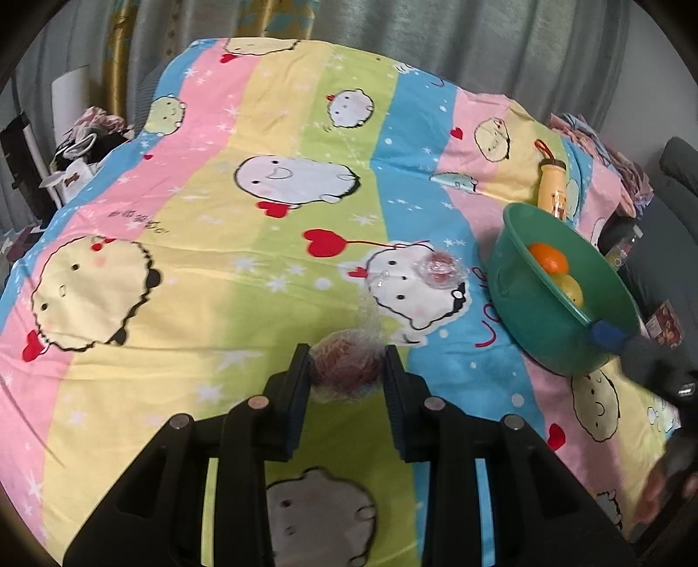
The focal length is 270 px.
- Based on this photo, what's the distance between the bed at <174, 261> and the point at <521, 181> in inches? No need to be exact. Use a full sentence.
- Between the bed at <174, 261> and the point at <521, 181>, the distance is 24 in.
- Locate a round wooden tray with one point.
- I'd need a view that shows the round wooden tray, and this one doesn't.
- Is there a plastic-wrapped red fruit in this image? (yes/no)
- yes
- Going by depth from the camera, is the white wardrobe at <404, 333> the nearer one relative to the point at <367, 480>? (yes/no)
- This photo doesn't show any white wardrobe.
